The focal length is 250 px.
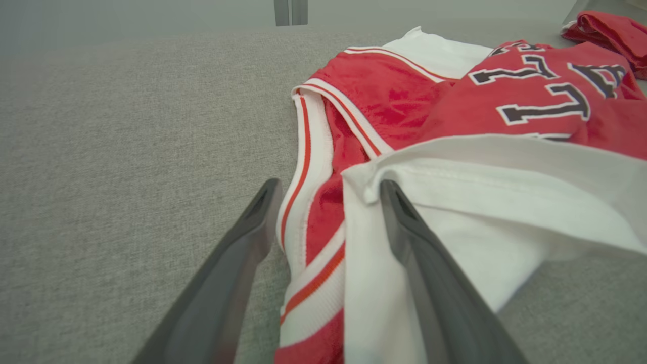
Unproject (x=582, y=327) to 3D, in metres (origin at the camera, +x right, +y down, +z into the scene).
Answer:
(0.129, 0.077, 0.115)

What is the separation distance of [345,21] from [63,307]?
705 mm

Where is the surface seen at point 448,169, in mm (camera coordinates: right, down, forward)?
(50, -2, 98)

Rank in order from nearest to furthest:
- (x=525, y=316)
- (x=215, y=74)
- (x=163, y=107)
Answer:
(x=525, y=316) < (x=163, y=107) < (x=215, y=74)

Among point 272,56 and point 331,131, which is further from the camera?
point 272,56

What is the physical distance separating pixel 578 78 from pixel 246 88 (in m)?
0.23

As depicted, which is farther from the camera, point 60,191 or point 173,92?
point 173,92

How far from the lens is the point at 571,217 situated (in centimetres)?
8.4

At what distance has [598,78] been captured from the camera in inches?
5.77

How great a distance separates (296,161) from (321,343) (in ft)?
0.33

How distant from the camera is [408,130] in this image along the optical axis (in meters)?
0.16

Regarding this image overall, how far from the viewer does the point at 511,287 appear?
85 millimetres

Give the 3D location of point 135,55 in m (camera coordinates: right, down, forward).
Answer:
(-0.187, -0.116, 0.236)

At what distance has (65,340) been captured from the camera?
0.09 metres

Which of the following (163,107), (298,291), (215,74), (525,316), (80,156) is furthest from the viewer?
(215,74)

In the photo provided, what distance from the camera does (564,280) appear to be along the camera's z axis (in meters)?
0.13

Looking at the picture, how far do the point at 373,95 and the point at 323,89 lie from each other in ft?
0.12

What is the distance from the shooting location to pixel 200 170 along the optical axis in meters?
0.15

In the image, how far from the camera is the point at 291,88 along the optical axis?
0.667 feet

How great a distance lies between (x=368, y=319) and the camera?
0.08 m

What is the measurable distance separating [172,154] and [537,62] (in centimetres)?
24.1

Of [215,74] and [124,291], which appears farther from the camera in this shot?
[215,74]

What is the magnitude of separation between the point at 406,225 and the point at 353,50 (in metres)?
0.19
